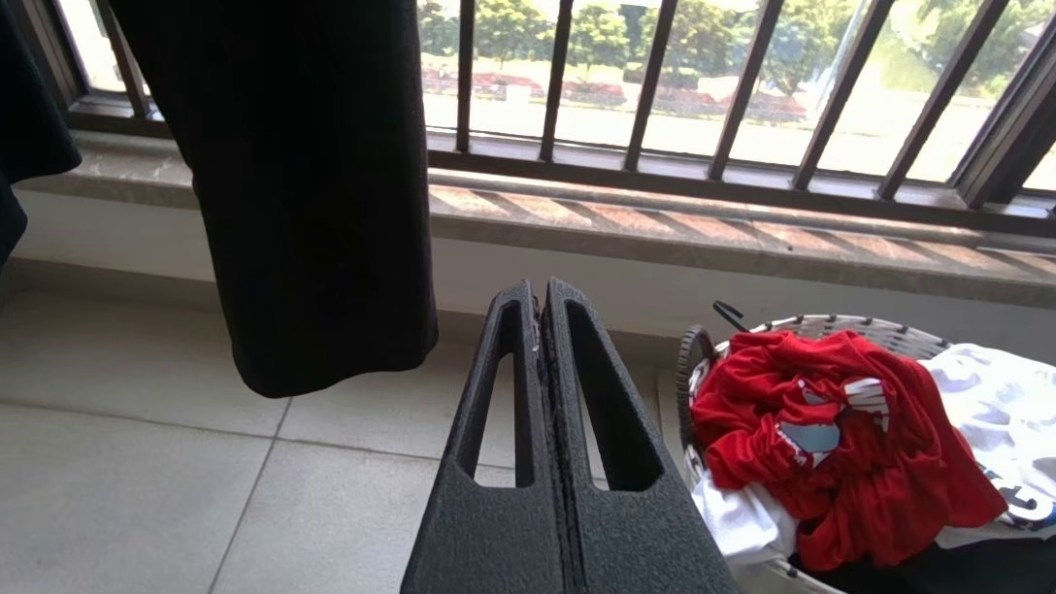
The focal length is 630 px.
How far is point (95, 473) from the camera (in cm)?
91.8
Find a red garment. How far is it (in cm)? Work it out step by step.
Pixel: (875, 489)
Endpoints: (766, 333), (901, 561)
Apparent size = sqrt((901 - 766)^2 + (561 - 333)^2) = 265 px
Actual size: about 21.7 cm
Distance from the camera = focal length * actual size / apparent size = 630 * 21.7 / 265 = 51.6 cm
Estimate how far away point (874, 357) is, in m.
0.508
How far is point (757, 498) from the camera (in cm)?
53.7
